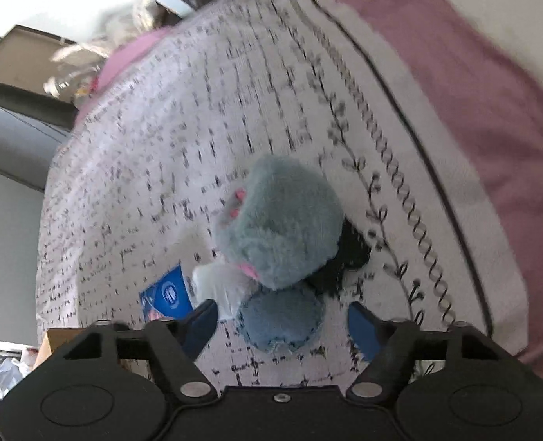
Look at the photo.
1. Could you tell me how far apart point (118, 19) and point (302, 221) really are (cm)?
I get 88.6 cm.
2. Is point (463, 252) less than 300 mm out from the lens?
Yes
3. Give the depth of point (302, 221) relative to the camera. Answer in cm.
16.7 cm or so.
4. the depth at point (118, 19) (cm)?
About 62.1 cm.
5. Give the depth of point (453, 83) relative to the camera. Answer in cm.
About 19.1 cm.
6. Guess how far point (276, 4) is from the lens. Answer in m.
0.353 m.
